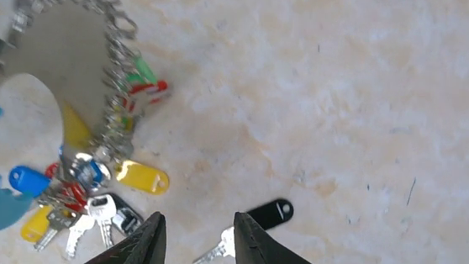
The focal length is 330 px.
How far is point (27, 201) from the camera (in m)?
0.207
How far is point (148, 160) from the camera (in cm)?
29.3
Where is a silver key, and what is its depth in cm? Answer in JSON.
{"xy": [101, 207], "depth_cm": 28.7}
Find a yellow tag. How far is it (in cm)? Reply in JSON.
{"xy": [134, 174], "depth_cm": 29.0}
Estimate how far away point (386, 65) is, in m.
0.298
